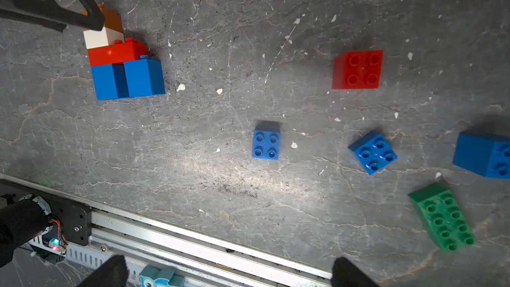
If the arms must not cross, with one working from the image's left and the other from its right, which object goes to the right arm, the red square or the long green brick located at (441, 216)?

The long green brick

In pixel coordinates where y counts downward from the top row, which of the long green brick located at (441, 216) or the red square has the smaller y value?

The red square

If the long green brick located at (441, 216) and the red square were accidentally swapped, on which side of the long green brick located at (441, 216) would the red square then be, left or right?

Right

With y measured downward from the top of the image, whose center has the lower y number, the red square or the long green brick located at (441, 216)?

The red square

